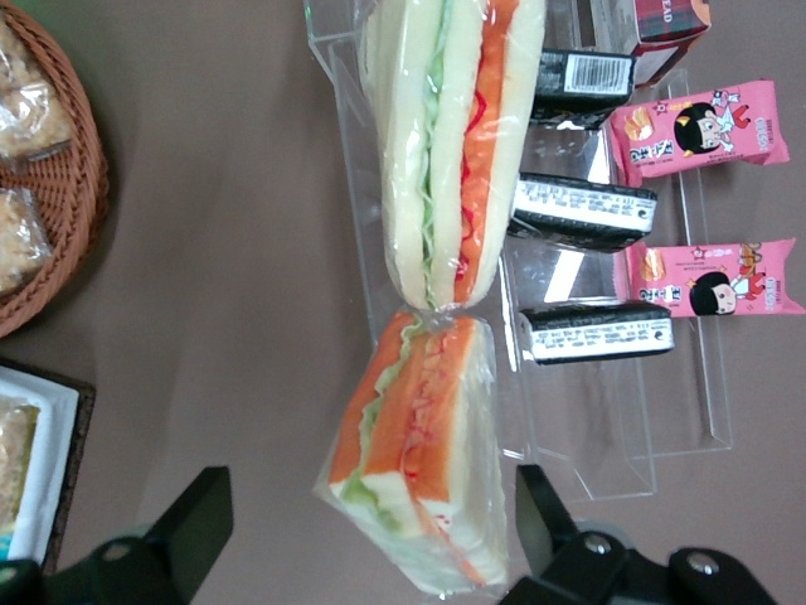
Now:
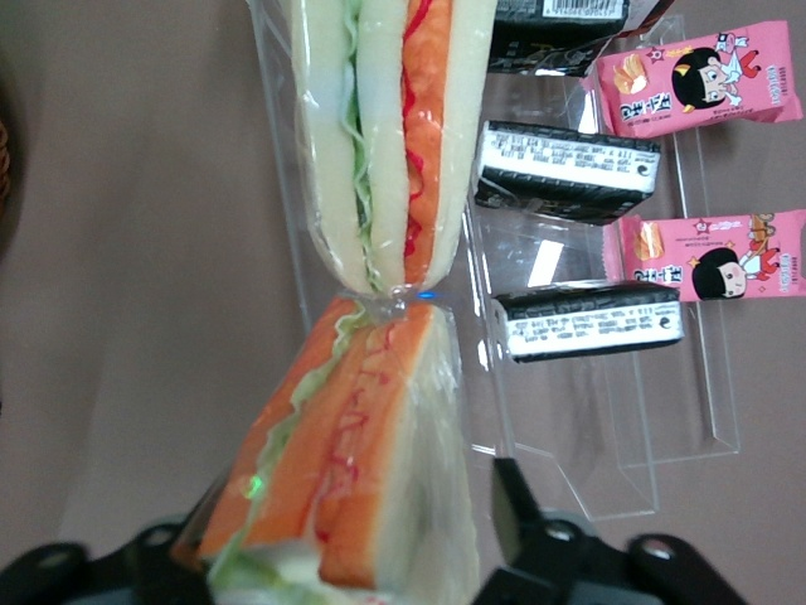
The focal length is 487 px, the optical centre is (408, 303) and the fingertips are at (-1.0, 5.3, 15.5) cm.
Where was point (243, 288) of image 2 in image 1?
[302, 297]
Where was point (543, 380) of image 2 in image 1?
[560, 380]
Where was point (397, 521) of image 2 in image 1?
[459, 467]
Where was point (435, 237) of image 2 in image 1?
[479, 268]
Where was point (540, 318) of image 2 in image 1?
[558, 329]
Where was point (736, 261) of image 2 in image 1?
[727, 283]
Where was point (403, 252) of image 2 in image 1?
[454, 279]
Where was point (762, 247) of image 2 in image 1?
[750, 271]
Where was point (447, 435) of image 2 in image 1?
[487, 417]
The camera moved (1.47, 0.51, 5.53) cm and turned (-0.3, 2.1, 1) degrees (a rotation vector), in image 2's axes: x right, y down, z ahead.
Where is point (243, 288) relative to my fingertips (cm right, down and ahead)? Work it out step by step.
Match in image 1: (302, 297)
Lens distortion: small
Corrected for the turn = (302, 297) rotated by (0.3, -2.1, -1) degrees = (283, 296)
Disparity in x = 283 - 243 = 40 px
Pixels from centre = 283 - 408 = -125 px
Depth = (focal length * move right - pixels from centre * move ahead) / disparity = (487 * 1.47 - (-125) * 5.53) / 40 = (715.89 - (-691.25)) / 40 = 1407.14 / 40 = 35.2 cm
Right of the camera = (x - centre x) * depth / focal length = (243 - 408) * 35.2 / 487 = -11.9 cm
Down from the camera = (y - centre y) * depth / focal length = (288 - 303) * 35.2 / 487 = -1.1 cm
Offset = (right, down, depth) - fingertips = (-11.9, -1.1, 35.2) - (-1.0, 5.3, 15.5) = (-10.9, -6.4, 19.7) cm
Between the fingers? no
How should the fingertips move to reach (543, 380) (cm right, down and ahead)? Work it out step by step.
Match in image 1: (560, 380)
Lens distortion: small
Corrected for the turn = (560, 380) rotated by (0.3, -2.1, -1) degrees = (542, 374)
Disparity in y = 374 - 380 = -6 px, too small to triangulate
Depth ≈ 34.8 cm
Right of the camera = (x - centre x) * depth / focal length = (543 - 408) * 34.8 / 487 = 9.6 cm
Down from the camera = (y - centre y) * depth / focal length = (380 - 303) * 34.8 / 487 = 5.5 cm
Offset = (right, down, depth) - fingertips = (9.6, 5.5, 34.8) - (-1.0, 5.3, 15.5) = (10.6, 0.2, 19.3) cm
Between the fingers? no
